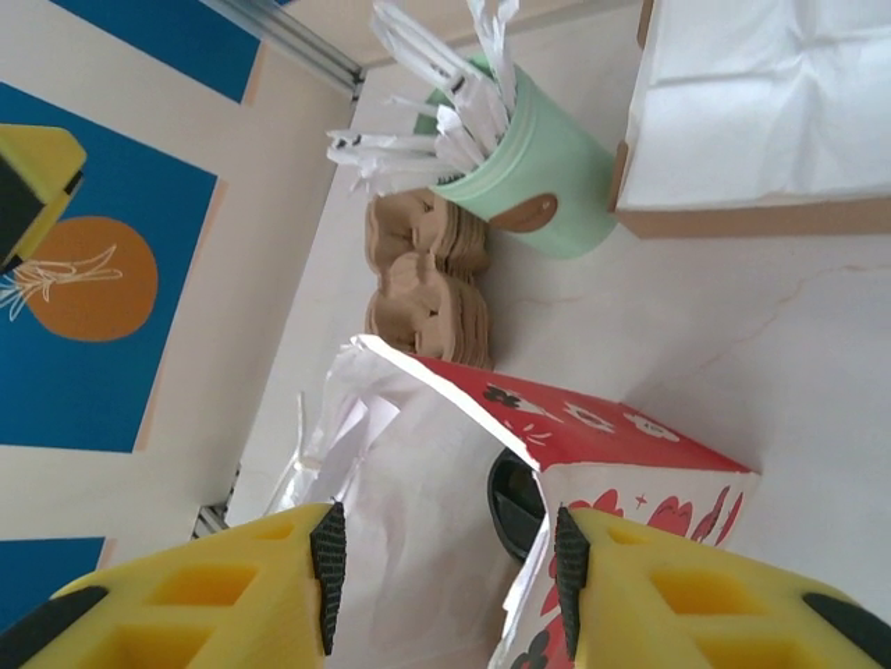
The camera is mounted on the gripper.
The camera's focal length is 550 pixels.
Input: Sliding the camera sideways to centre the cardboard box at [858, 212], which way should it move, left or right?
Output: Right
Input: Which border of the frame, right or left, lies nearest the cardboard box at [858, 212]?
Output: Right
